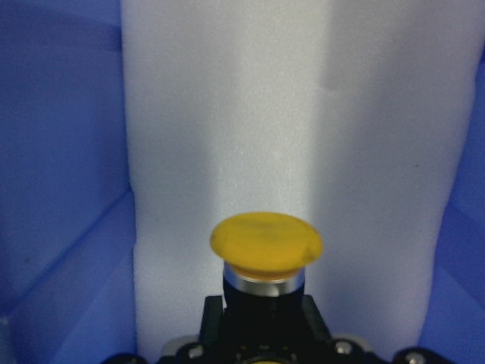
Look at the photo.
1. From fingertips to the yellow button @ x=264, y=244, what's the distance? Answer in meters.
around 0.038 m
